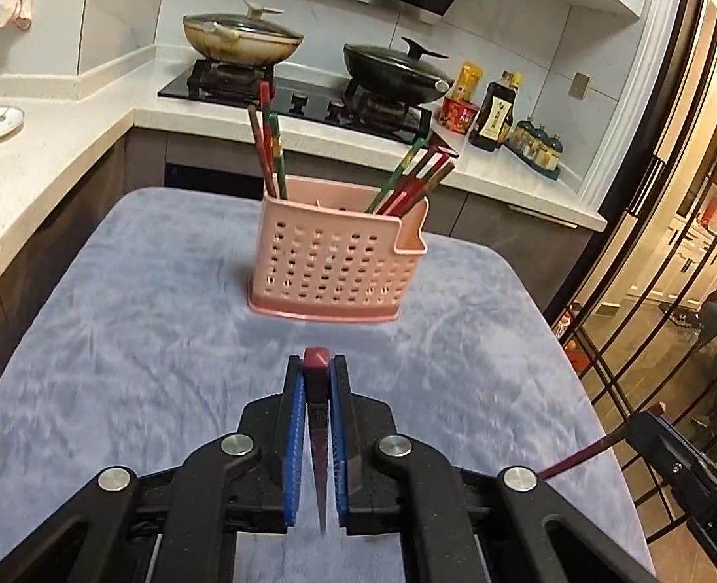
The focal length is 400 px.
Find out if point <209, 166> is farther than 36 cm from the camera
Options: Yes | No
Yes
Point <158, 124> and point <447, 339>: which is further from the camera?
Options: point <447, 339> | point <158, 124>
point <158, 124>
depth of point <557, 63>
Options: 127 cm | 75 cm | 215 cm
127 cm
Depth to point <333, 225>, please.
Options: 39 cm | 64 cm
39 cm
which is nearer, point <12, 309> or point <250, 496>
Options: point <12, 309> | point <250, 496>
point <250, 496>
Find the distance between point <557, 63> and point <447, 339>.
Options: 140 cm | 39 cm | 74 cm | 265 cm
140 cm
what's the real distance point <12, 309> to point <158, 124>
Options: 36 cm | 50 cm
50 cm
